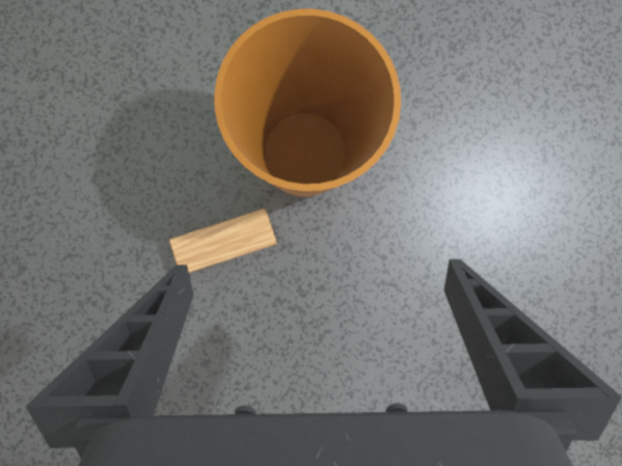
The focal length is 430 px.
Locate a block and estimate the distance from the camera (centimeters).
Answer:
[223, 241], 26.7 centimeters

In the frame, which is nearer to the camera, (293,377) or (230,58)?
(230,58)

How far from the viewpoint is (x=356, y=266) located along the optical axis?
0.924 ft

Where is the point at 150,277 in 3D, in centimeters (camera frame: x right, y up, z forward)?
(-10.3, -2.9, 27.7)

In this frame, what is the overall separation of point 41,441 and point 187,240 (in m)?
0.155

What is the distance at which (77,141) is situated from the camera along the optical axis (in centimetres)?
28.2

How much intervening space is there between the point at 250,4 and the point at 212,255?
0.562 feet

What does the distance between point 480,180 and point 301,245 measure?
0.415 ft

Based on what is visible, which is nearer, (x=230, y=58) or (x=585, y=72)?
(x=230, y=58)

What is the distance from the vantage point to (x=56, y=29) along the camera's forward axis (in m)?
0.287

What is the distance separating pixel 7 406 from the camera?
0.269m

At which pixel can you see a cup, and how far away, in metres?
(307,101), 0.268 metres

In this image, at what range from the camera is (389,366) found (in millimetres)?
278

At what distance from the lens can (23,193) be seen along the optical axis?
0.279 meters

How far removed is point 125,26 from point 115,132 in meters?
0.072

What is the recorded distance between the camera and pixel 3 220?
0.909 ft

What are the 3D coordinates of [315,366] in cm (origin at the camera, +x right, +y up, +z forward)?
(0.3, -8.6, 27.6)

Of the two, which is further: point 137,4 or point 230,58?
point 137,4

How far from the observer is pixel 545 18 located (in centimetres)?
29.8
